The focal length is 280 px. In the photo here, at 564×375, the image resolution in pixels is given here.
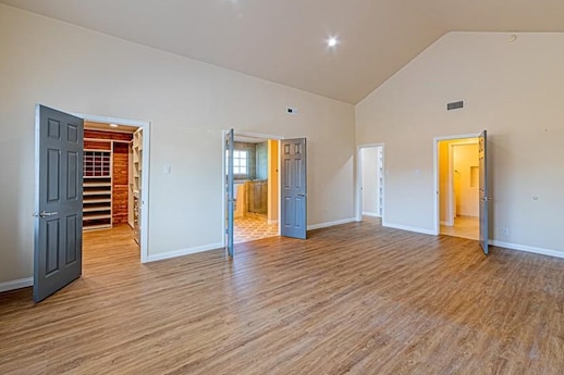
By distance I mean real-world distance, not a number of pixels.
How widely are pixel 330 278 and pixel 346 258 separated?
38.6 inches

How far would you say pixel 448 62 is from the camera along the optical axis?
18.6ft

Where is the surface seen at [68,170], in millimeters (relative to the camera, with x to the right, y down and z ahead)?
(-2679, -229, 3773)

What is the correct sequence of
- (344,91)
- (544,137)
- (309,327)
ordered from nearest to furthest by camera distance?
(309,327), (544,137), (344,91)

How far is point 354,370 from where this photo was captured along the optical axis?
204 cm

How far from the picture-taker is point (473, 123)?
17.8 ft

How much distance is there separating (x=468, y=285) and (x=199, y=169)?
4.46m

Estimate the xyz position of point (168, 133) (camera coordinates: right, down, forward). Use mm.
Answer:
(-1841, -903, 4750)

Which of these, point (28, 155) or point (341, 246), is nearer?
point (28, 155)

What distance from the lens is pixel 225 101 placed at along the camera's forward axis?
5.31 metres

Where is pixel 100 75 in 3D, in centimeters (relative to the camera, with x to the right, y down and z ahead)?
(-254, -159, 415)

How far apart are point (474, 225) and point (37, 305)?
8619mm

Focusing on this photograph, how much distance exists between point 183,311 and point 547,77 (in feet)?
21.5

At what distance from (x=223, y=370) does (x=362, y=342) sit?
3.68 feet

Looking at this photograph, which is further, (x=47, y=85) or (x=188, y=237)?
(x=188, y=237)

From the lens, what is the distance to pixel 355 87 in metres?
6.86

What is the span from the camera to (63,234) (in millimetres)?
3726

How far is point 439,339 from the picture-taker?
234 centimetres

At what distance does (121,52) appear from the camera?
4.28 metres

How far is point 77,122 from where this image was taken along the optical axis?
153 inches

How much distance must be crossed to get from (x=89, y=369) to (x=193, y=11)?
413cm

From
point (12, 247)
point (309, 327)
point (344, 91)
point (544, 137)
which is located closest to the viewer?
point (309, 327)
